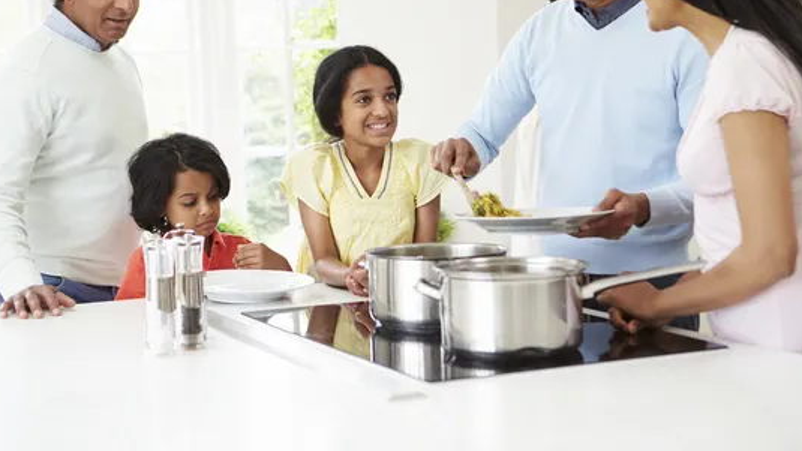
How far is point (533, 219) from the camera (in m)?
2.016
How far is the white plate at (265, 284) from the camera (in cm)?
236.9
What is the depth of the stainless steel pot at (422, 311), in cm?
188.6
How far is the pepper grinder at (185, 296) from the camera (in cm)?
187.6
